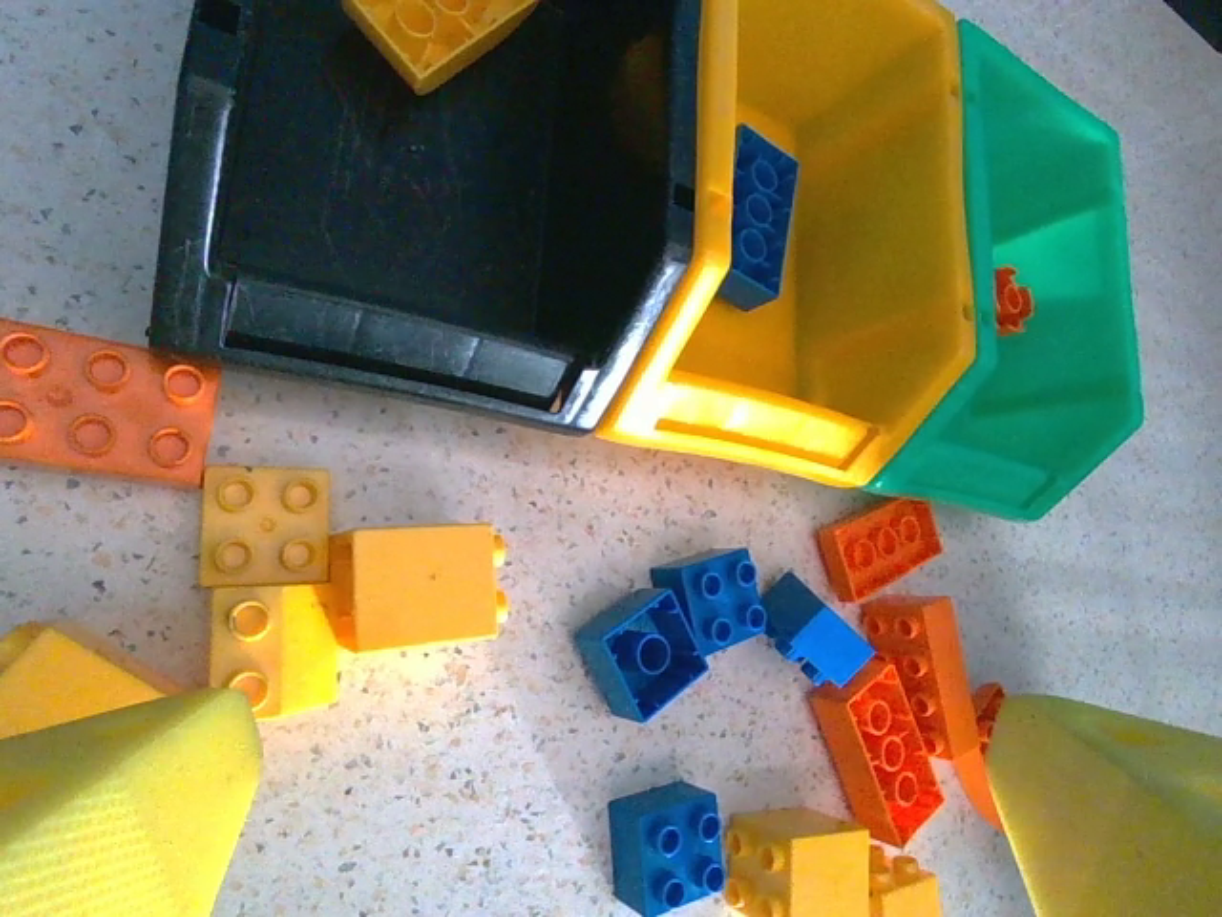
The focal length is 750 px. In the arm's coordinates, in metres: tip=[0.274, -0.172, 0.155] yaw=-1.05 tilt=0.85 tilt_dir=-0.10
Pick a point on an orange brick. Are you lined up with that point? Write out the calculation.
Orange brick: at (86, 402)
Spot straight below the gripper: (346, 655)
Offset right in the image ~ -0.068 m
Offset up in the image ~ 0.061 m
Image right, in the arm's axes = (cos(yaw), sin(yaw)) = (cos(-1.05), sin(-1.05)) = (0.498, -0.867)
Image up, in the arm's axes = (-sin(yaw), cos(yaw)) = (0.867, 0.498)
Move = offset right * image right + offset up * image up = -0.068 * (0.498, -0.867) + 0.061 * (0.867, 0.498) = (0.019, 0.089) m
New position = tip + move = (0.274, -0.172) + (0.019, 0.089) = (0.293, -0.083) m
Length of the move = sqrt(0.019**2 + 0.089**2) = 0.091 m
Lined up (within 0.02 m)? 0.091 >= 0.02, so no
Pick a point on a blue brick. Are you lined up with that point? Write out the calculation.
Blue brick: at (669, 864)
Spot straight below the gripper: (346, 655)
Offset right in the image ~ 0.099 m
Offset up in the image ~ -0.067 m
Image right, in the arm's axes = (cos(yaw), sin(yaw)) = (cos(-1.05), sin(-1.05)) = (0.498, -0.867)
Image up, in the arm's axes = (-sin(yaw), cos(yaw)) = (0.867, 0.498)
Move = offset right * image right + offset up * image up = 0.099 * (0.498, -0.867) + (-0.067) * (0.867, 0.498) = (-0.009, -0.119) m
New position = tip + move = (0.274, -0.172) + (-0.009, -0.119) = (0.265, -0.291) m
Length of the move = sqrt((-0.009)**2 + (-0.119)**2) = 0.119 m
Lined up (within 0.02 m)? 0.119 >= 0.02, so no
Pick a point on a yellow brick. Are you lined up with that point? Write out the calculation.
Yellow brick: at (264, 526)
Spot straight below the gripper: (346, 655)
Offset right in the image ~ -0.026 m
Offset up in the image ~ 0.035 m
Image right, in the arm's axes = (cos(yaw), sin(yaw)) = (cos(-1.05), sin(-1.05)) = (0.498, -0.867)
Image up, in the arm's axes = (-sin(yaw), cos(yaw)) = (0.867, 0.498)
Move = offset right * image right + offset up * image up = -0.026 * (0.498, -0.867) + 0.035 * (0.867, 0.498) = (0.017, 0.040) m
New position = tip + move = (0.274, -0.172) + (0.017, 0.040) = (0.291, -0.132) m
Length of the move = sqrt(0.017**2 + 0.040**2) = 0.043 m
Lined up (within 0.02 m)? 0.043 >= 0.02, so no
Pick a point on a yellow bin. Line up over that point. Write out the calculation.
Yellow bin: at (812, 383)
Spot straight below the gripper: (346, 655)
Offset right in the image ~ 0.175 m
Offset up in the image ~ 0.105 m
Image right, in the arm's axes = (cos(yaw), sin(yaw)) = (cos(-1.05), sin(-1.05)) = (0.498, -0.867)
Image up, in the arm's axes = (-sin(yaw), cos(yaw)) = (0.867, 0.498)
Move = offset right * image right + offset up * image up = 0.175 * (0.498, -0.867) + 0.105 * (0.867, 0.498) = (0.178, -0.099) m
New position = tip + move = (0.274, -0.172) + (0.178, -0.099) = (0.452, -0.271) m
Length of the move = sqrt(0.178**2 + (-0.099)**2) = 0.204 m
Lined up before moving (within 0.02 m)? 0.204 >= 0.02, so no
